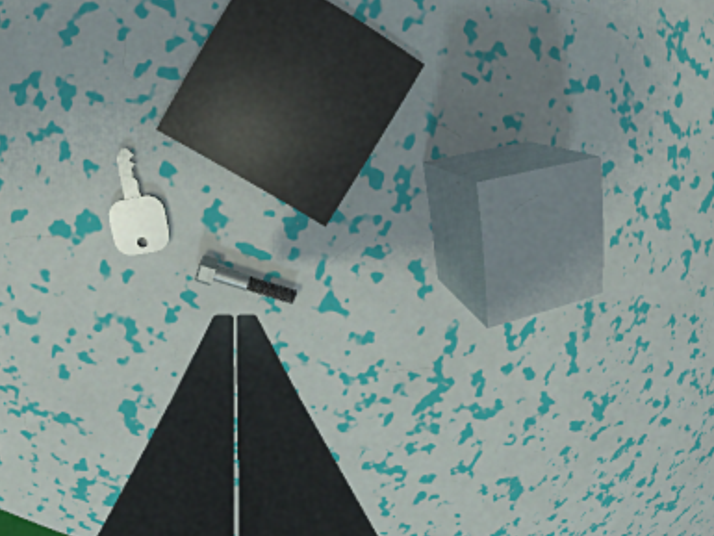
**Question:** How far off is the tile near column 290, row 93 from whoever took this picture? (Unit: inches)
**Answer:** 6.7 in.

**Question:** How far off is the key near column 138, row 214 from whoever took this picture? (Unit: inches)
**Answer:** 6.7 in.

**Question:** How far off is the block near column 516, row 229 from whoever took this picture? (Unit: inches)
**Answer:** 6.1 in.

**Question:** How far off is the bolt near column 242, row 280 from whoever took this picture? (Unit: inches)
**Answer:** 7.2 in.

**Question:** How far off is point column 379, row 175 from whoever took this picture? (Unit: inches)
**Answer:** 7.4 in.

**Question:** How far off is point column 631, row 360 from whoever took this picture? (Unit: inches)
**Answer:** 9.8 in.

